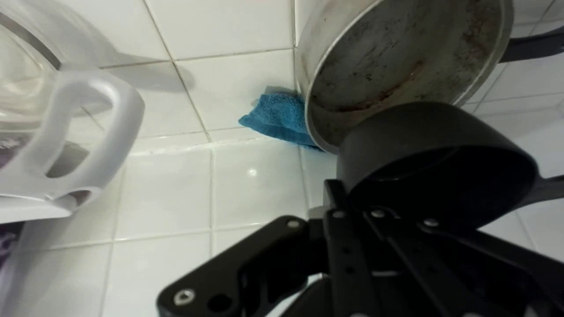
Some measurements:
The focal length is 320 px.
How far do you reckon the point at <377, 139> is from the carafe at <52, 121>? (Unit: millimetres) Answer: 230 millimetres.
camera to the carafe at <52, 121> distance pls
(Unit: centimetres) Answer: 23.7 centimetres.
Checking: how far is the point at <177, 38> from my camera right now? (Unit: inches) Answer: 10.9 inches.
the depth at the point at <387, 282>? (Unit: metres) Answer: 0.092 metres.
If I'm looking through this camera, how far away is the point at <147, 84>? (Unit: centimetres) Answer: 32.0 centimetres.
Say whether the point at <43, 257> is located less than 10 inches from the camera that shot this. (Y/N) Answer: N.
